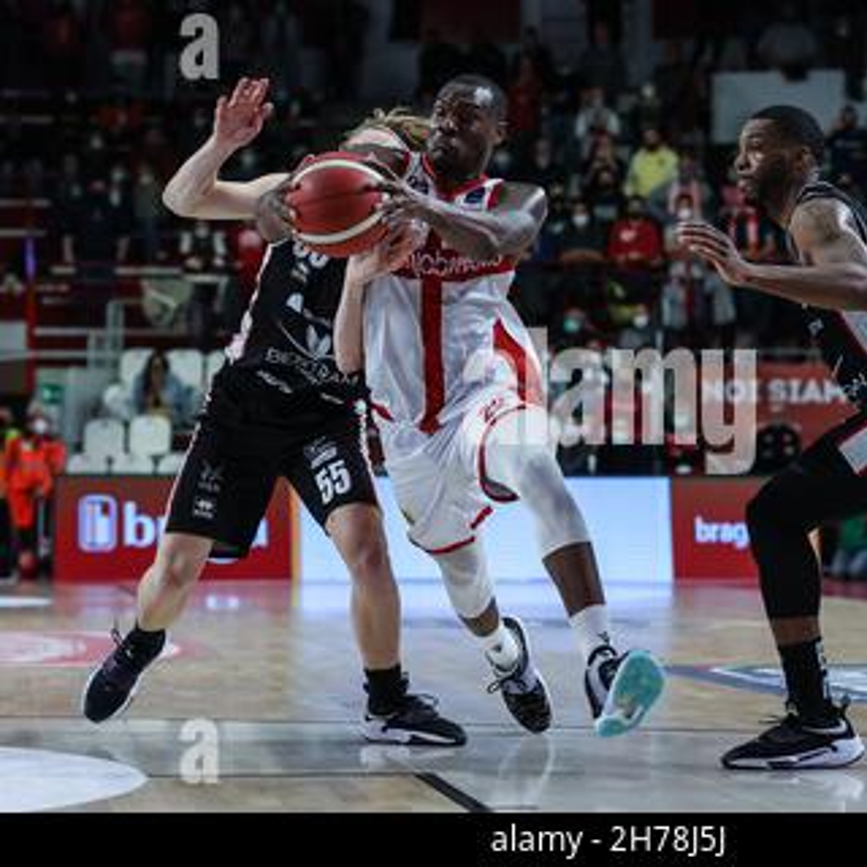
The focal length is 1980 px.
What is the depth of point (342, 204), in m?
5.793
